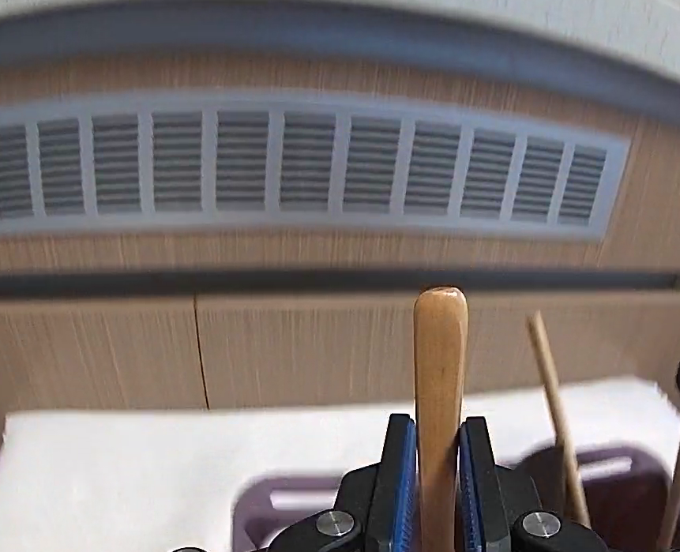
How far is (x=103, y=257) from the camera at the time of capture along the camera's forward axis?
278 millimetres

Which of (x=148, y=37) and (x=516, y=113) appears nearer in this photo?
(x=148, y=37)

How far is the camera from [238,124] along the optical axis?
0.26m

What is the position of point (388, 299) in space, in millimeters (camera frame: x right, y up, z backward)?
(32, -16, -327)

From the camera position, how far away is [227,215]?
28.0cm

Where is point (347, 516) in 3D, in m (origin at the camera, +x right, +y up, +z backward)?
(0.000, -0.044, -0.083)

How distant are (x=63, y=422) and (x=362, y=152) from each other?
0.29 meters

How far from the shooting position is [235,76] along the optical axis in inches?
9.61

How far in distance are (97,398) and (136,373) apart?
4.3cm

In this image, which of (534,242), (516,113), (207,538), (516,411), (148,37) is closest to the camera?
(148,37)

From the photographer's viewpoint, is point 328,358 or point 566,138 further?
point 328,358

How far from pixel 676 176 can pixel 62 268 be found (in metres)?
0.45

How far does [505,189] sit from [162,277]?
0.23 m

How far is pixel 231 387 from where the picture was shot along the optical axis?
1.108 feet

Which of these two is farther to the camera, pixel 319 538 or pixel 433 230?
pixel 433 230

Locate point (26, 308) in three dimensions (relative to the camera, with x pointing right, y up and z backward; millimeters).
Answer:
(-222, -19, -288)

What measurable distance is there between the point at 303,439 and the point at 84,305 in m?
0.18

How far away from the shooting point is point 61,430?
0.30 meters

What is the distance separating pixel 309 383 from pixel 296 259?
3.87 inches

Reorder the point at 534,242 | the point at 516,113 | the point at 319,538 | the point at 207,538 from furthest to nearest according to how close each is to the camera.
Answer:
the point at 534,242 → the point at 516,113 → the point at 207,538 → the point at 319,538

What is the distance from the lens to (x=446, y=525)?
0.11 meters

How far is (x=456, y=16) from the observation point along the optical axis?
0.731 feet

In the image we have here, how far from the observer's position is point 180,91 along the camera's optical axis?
24.3cm
